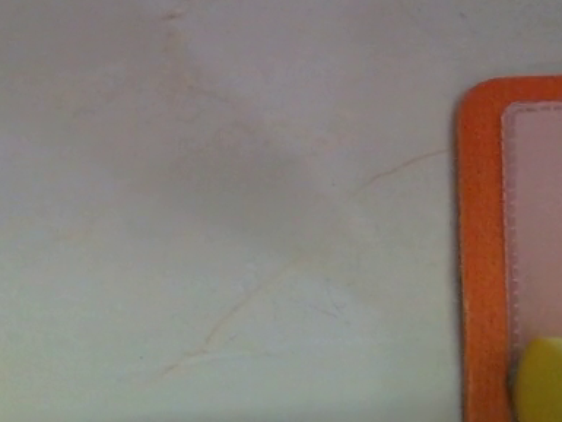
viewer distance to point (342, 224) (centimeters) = 10.1
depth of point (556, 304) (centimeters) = 10.7
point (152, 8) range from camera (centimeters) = 9.7
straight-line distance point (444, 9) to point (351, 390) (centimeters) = 6.9
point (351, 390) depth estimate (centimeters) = 10.2
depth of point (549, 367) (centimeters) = 9.2
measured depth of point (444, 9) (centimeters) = 10.4
